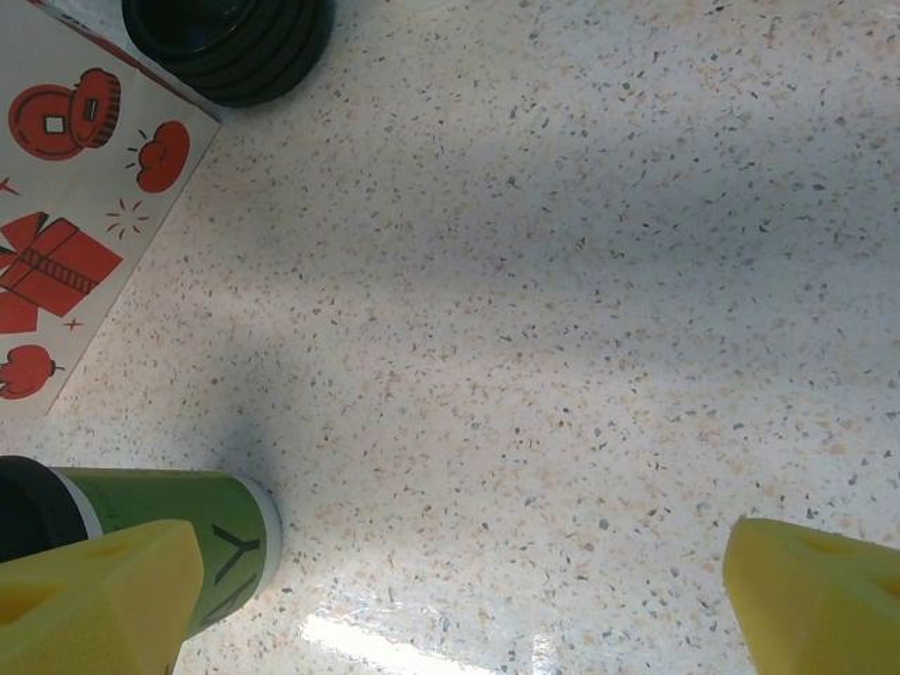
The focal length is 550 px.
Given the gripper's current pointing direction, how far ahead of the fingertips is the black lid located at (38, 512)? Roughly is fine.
Around 5cm.

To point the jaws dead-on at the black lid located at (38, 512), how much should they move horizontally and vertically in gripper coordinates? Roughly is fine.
12cm to the left, 4cm down.

